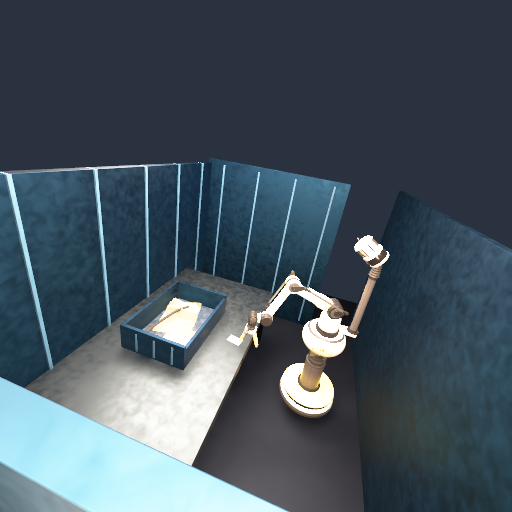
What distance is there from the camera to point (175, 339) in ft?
6.433

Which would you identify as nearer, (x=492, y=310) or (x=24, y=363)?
(x=492, y=310)

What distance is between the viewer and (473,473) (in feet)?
3.070

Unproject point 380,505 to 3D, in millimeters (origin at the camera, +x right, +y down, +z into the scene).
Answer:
(733, 1469, 1521)

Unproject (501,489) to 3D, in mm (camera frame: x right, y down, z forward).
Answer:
(775, 737, 816)

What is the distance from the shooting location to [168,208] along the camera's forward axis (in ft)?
7.868

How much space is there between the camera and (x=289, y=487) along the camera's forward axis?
5.787ft

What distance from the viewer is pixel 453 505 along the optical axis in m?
0.987

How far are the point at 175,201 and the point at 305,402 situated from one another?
6.900ft

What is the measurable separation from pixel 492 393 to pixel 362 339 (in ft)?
6.344

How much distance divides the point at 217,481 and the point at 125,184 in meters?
1.967

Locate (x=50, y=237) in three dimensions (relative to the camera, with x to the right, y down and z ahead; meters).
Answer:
(-1.116, -0.101, 1.404)

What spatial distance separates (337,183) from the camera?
2697mm

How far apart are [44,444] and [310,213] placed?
285.5 centimetres

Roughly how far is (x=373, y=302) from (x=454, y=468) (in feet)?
6.010

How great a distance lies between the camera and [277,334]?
317.3 cm

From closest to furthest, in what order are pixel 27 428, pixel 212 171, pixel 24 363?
pixel 27 428, pixel 24 363, pixel 212 171

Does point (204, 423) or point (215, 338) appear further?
point (215, 338)

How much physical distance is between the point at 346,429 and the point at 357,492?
0.442 metres

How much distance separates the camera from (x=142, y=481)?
0.197m

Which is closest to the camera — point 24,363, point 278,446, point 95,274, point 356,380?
point 24,363

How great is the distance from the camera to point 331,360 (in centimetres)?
291.4
